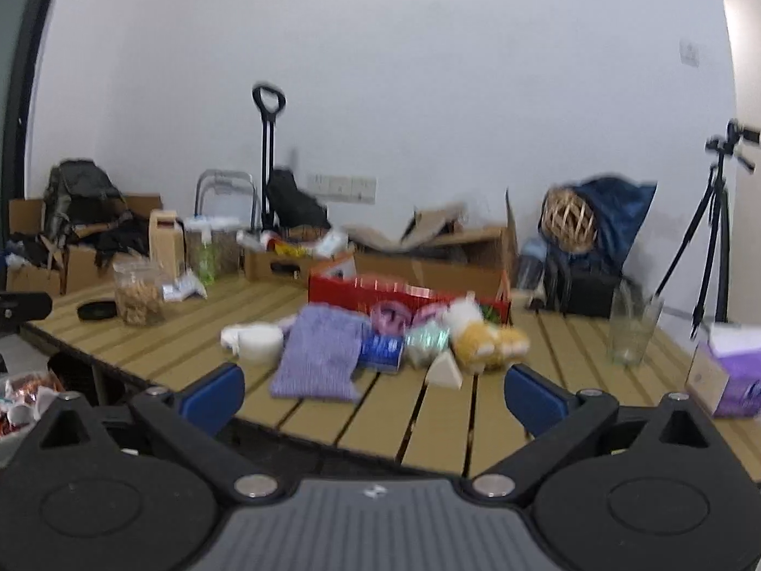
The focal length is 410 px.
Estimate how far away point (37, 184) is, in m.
1.379
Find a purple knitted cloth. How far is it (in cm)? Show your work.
Position in the image: (321, 351)
Edge pixels: (283, 349), (358, 358)
Size in the image = √((358 - 283)² + (358 - 349)²) = 76 px
Real size ≈ 8.5 cm
Distance from the camera = focal length · real size / size in the image = 410 · 8.5 / 76 = 45.9 cm
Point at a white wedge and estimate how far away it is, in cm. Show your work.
Position in the image: (443, 370)
Edge pixels: (442, 387), (448, 349)
Size in the image = √((448 - 442)² + (387 - 349)²) = 38 px
Real size ≈ 4.6 cm
Distance from the camera = focal length · real size / size in the image = 410 · 4.6 / 38 = 49.6 cm
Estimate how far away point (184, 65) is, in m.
1.460
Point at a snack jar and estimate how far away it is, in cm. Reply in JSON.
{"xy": [138, 289], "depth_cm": 53.4}
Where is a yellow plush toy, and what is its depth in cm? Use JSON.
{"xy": [479, 344], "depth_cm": 47.6}
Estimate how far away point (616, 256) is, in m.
1.029
